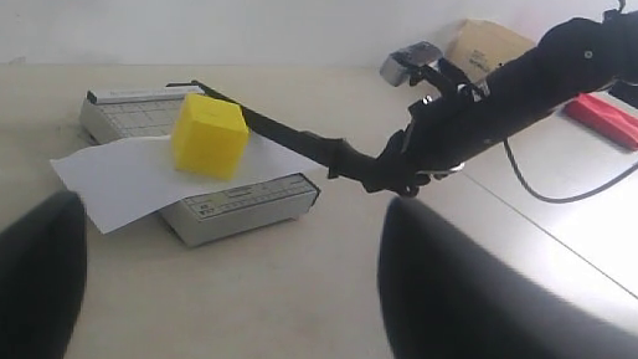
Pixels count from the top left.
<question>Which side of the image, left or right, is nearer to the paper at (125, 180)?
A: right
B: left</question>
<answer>B</answer>
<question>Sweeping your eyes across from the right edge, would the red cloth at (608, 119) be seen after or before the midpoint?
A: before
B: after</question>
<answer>A</answer>
